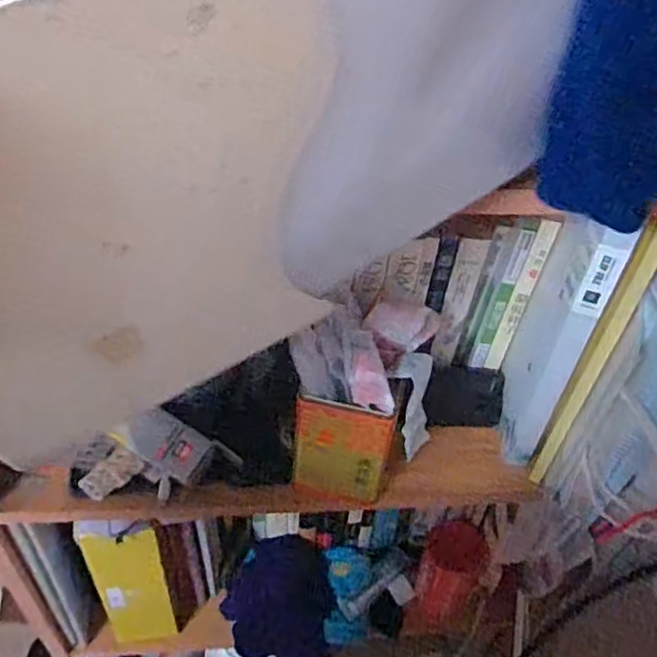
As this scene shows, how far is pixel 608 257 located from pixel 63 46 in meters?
0.405

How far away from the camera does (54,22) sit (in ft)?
0.470

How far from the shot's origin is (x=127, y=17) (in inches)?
5.96

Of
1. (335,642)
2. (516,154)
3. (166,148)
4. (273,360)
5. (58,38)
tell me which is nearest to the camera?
(58,38)

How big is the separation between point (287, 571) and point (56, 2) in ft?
2.764

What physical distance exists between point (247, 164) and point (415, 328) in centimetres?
36.0

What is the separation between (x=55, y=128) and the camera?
0.169 meters

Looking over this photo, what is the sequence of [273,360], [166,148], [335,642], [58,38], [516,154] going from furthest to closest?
1. [335,642]
2. [273,360]
3. [516,154]
4. [166,148]
5. [58,38]

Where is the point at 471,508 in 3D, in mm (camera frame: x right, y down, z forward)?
(179, 225, 855)

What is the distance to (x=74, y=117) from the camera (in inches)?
6.61

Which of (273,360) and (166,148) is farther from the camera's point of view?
(273,360)

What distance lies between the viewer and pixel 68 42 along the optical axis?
149 mm

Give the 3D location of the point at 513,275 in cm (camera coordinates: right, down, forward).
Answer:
(15.9, -4.6, 58.0)

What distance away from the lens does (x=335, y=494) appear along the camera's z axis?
0.602 meters

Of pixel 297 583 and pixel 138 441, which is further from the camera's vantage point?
pixel 297 583

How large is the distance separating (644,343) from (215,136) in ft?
1.221

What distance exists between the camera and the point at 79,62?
155mm

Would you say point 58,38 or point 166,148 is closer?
point 58,38

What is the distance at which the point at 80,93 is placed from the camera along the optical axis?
16.3 centimetres

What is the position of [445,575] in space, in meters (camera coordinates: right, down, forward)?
(0.150, 0.316, 0.876)

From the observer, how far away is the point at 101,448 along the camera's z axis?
618 millimetres

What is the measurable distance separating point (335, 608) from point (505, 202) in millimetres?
667

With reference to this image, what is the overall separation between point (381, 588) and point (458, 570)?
0.344 ft
